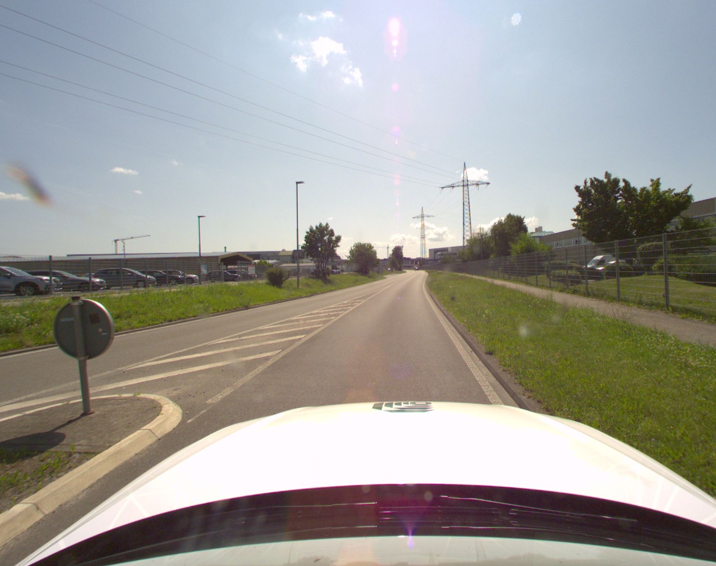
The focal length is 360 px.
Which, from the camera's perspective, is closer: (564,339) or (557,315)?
(564,339)

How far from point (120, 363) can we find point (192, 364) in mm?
1330

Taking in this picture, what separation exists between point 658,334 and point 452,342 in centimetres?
363

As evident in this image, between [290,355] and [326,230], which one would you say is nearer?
[290,355]

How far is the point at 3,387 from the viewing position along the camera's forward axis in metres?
5.73

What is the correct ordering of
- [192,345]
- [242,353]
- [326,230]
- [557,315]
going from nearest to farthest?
[242,353]
[192,345]
[557,315]
[326,230]

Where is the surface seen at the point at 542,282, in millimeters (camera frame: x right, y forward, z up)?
(10571, 19669, 41)

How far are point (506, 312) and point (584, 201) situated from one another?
2378cm

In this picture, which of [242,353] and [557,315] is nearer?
[242,353]

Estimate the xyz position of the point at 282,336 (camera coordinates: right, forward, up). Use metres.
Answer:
(-1.73, 8.85, -1.23)

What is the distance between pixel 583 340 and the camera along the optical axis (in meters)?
5.98

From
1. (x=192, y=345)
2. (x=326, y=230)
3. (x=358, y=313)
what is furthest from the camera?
(x=326, y=230)

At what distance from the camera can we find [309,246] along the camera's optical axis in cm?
4212

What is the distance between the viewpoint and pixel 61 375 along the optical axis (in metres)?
6.17

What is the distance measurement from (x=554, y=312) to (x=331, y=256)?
35849mm

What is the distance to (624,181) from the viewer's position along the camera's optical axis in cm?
2429

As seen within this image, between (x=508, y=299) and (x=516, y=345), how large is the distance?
7.89 m

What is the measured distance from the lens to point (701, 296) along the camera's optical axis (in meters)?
9.32

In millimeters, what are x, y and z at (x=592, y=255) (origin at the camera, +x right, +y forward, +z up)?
(9125, 13111, 1059)

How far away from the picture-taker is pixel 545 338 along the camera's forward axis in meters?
6.30

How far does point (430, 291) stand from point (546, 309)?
11.6 meters

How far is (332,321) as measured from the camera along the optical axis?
11032 mm

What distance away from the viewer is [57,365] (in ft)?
22.8
